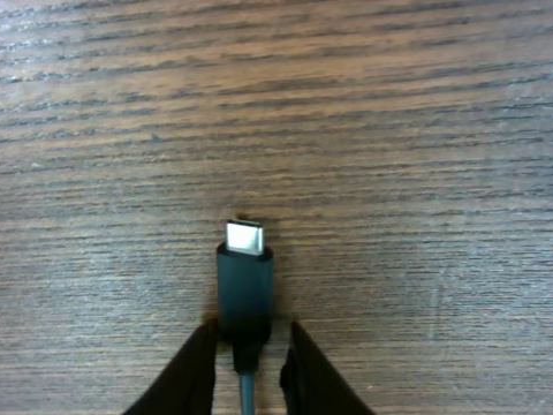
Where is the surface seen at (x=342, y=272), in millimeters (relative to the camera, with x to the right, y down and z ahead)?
(15, 15, 88)

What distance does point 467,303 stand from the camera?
92mm

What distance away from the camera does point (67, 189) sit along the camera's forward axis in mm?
77

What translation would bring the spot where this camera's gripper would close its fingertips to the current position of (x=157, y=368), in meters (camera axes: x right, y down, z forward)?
(-0.026, 0.009, 0.005)

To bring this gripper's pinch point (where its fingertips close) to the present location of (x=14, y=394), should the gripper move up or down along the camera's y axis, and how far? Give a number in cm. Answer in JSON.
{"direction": "down", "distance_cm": 2.0}

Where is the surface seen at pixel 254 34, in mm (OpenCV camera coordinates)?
(-4, -31, 66)

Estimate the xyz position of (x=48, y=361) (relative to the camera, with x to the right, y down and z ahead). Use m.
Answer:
(-0.063, 0.042, 0.098)

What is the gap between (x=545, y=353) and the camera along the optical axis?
10.0cm

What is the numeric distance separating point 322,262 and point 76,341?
6.8 cm

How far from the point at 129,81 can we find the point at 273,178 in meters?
0.03

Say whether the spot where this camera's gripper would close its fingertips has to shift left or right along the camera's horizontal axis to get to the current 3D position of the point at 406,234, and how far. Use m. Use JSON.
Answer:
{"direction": "right", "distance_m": 0.035}

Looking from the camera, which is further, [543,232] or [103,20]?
[543,232]

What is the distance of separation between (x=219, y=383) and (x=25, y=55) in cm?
9.0

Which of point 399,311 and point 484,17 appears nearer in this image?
point 484,17

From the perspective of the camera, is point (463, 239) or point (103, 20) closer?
point (103, 20)

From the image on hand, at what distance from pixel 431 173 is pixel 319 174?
0.074 feet

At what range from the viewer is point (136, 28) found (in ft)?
0.21

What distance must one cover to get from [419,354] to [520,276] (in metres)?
0.03

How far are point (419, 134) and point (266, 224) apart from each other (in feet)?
0.12

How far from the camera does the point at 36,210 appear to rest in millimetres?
79

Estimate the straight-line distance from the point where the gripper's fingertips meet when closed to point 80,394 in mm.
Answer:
55

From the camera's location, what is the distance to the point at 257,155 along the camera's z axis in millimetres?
75

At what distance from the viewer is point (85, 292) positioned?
0.291ft

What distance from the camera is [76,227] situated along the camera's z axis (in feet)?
0.27

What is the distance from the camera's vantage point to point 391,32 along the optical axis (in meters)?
0.07
